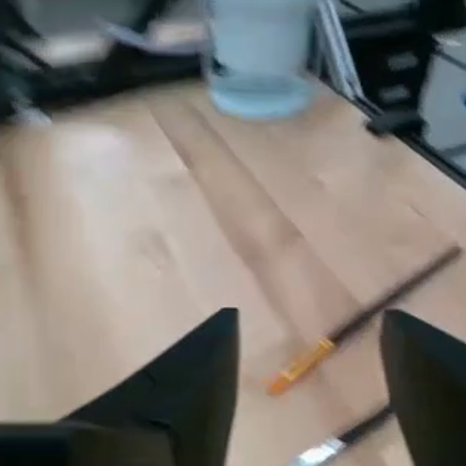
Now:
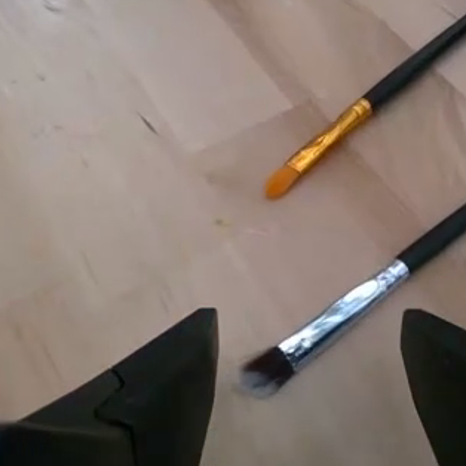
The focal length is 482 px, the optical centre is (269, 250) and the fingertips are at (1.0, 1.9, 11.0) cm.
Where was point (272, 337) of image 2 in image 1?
out of view
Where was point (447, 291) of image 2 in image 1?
[366, 459]
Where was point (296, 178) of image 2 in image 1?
[288, 385]
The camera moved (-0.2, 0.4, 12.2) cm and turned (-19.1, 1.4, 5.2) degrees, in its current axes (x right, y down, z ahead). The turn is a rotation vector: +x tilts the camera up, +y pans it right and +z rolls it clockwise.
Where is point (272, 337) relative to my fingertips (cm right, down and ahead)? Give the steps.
Same point in image 1: out of view, so can't triangulate
Estimated depth ≈ 12.6 cm
Right of the camera = (x - centre x) * depth / focal length = (272 - 269) * 12.6 / 482 = 0.1 cm
Down from the camera = (y - centre y) * depth / focal length = (337 - 250) * 12.6 / 482 = 2.3 cm
Offset = (right, down, depth) - fingertips = (0.1, 2.3, 12.6) - (1.0, 1.9, 11.0) = (-0.9, 0.4, 1.6) cm
Between the fingers? maybe
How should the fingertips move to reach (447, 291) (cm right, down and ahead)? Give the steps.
Same point in image 1: (366, 459)
Lens distortion: small
Corrected for the turn = (366, 459) rotated by (19.1, -1.4, -5.2) degrees = (357, 278)
Disparity in x = 357 - 447 = -90 px
Pixels from centre = 357 - 269 = 88 px
Depth = (focal length * move right - pixels from centre * move ahead) / disparity = (482 * (-0.2) - 88 * 12.2) / (-90) = (-96.4 - 1073.6) / (-90) = -1170 / (-90) = 13.0 cm
Right of the camera = (x - centre x) * depth / focal length = (447 - 269) * 13.0 / 482 = 4.8 cm
Down from the camera = (y - centre y) * depth / focal length = (291 - 250) * 13.0 / 482 = 1.1 cm
Offset = (right, down, depth) - fingertips = (4.8, 1.1, 13.0) - (1.0, 1.9, 11.0) = (3.8, -0.8, 2.0) cm
Between the fingers? no
